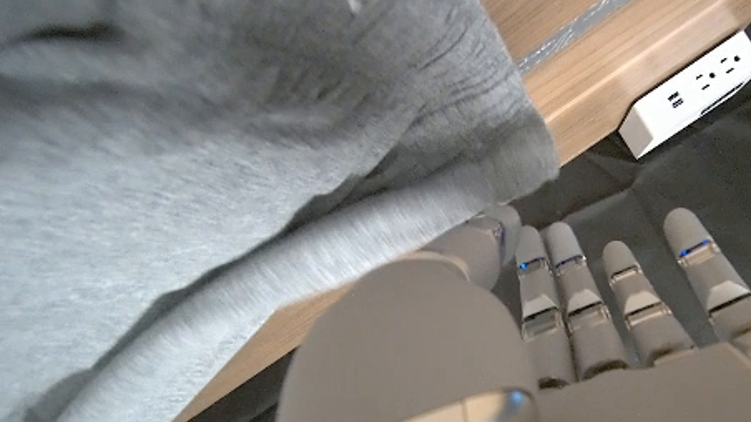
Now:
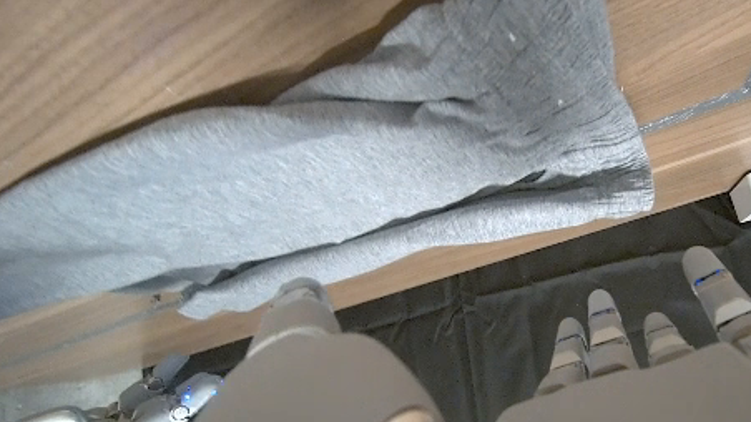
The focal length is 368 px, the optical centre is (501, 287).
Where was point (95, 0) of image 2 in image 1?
out of view
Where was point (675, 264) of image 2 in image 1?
[585, 222]
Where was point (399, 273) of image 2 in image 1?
[265, 339]
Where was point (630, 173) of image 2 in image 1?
[518, 132]
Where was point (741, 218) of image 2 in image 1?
[637, 154]
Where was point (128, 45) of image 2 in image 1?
out of view
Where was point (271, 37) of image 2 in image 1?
out of view
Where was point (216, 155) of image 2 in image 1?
out of view
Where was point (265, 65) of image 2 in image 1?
out of view
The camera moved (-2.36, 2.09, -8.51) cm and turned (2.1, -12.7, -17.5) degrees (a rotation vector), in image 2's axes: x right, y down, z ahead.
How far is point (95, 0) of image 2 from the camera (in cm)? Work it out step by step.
Match in image 1: out of view, so can't triangulate
Estimated depth ≈ 13.1 cm
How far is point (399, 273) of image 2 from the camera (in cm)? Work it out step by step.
Match in image 1: (265, 339)
Lens distortion: small
Corrected for the turn = (265, 339) rotated by (-2.1, 12.7, 17.5) degrees = (360, 292)
Shift in x = 360 - 399 = -39 px
Pixels from centre = 360 - 501 = -141 px
Depth = (focal length * move right - pixels from centre * move ahead) / shift = (368 * (-2.36) - (-141) * (-8.51)) / (-39) = (-868.48 - 1199.91) / (-39) = -2068.39 / (-39) = 53.0 cm
